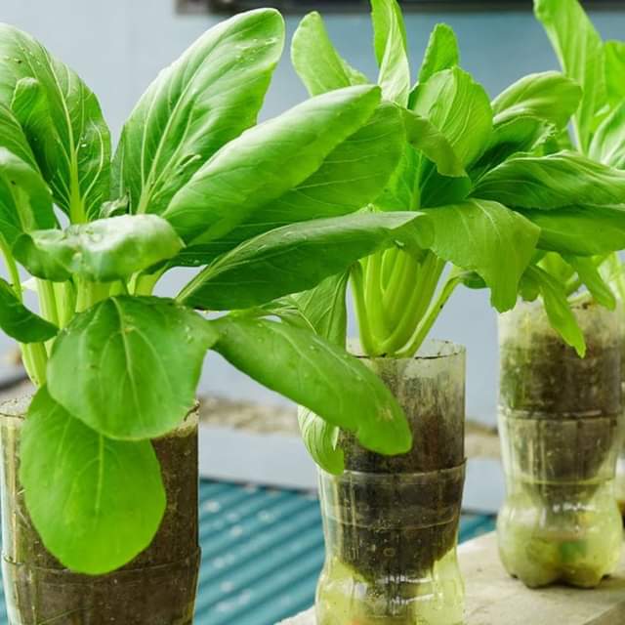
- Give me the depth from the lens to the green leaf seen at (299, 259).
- Roughly 1.01 m.
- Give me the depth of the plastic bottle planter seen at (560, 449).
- Roughly 1.34 m.
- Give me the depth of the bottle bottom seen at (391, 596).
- Roughly 1.15 m.
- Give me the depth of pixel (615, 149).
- Roughly 1.32 m.
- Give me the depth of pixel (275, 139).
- Roughly 0.95 m.
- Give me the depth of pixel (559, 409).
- Roughly 1.34 m.
